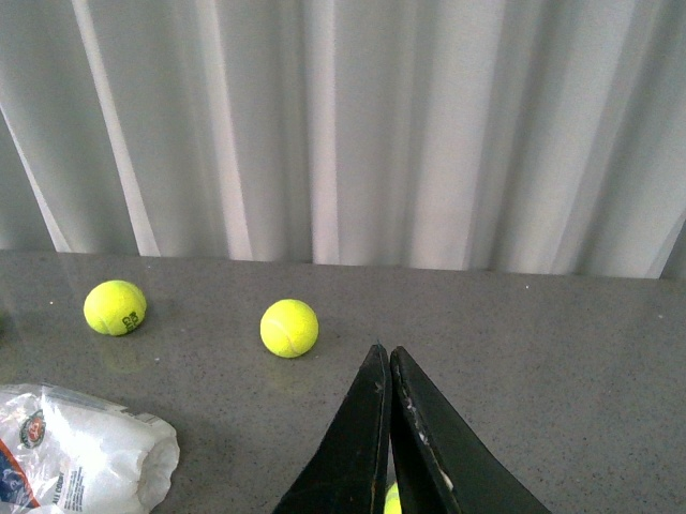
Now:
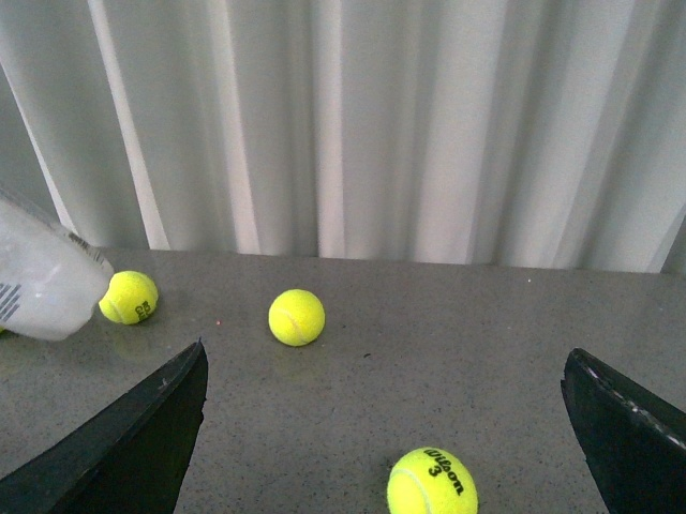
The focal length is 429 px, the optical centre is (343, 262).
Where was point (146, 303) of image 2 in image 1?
[134, 314]
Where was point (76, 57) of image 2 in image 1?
[61, 58]
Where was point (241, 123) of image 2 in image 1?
[232, 127]
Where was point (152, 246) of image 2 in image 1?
[142, 253]
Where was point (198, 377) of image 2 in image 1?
on the gripper
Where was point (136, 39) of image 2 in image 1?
[122, 40]
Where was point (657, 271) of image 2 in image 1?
[656, 277]
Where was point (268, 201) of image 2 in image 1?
[260, 207]
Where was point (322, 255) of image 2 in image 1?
[316, 261]
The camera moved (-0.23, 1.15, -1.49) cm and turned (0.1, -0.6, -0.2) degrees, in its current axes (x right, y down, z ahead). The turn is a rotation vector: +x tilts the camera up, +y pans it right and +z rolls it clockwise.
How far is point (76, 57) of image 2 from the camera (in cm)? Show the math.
In image 1: (61, 58)
Lens distortion: small
Without the rotation = (61, 58) rotated by (-0.1, 0.6, 0.2) degrees = (68, 59)
Disparity in x = 68 - 76 = -8 px, too small to triangulate
Depth by eye ≈ 57.9 cm
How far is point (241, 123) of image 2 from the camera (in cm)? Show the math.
In image 1: (232, 127)
Lens distortion: small
Without the rotation = (232, 127) rotated by (-0.1, 0.6, 0.2) degrees = (237, 128)
Disparity in y = 128 - 123 = 5 px, too small to triangulate
Depth by eye ≈ 59.0 cm
